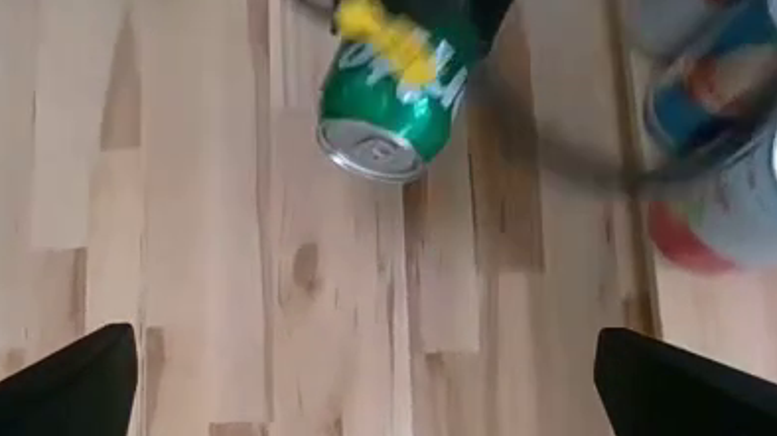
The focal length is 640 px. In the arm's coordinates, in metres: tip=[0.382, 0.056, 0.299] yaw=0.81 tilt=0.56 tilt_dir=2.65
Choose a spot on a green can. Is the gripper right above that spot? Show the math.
Green can: at (385, 121)
Where the gripper would land: (418, 354)
Gap right in the picture ≈ -0.008 m
Gap up in the picture ≈ 0.099 m
Picture right, in the arm's axes = (cos(yaw), sin(yaw)) = (cos(0.81), sin(0.81)) = (0.689, 0.724)
Picture up, in the arm's axes = (-sin(yaw), cos(yaw)) = (-0.724, 0.689)
Move = gap right × picture right + gap up × picture up = -0.008 × (0.689, 0.724) + 0.099 × (-0.724, 0.689) = (-0.077, 0.062) m
Goal = tip + move = (0.382, 0.056) + (-0.077, 0.062) = (0.305, 0.118) m
Distance to move = √((-0.077)² + 0.062²) = 0.099 m
Lined up (within 0.02 m)? 0.099 ≥ 0.02, so no
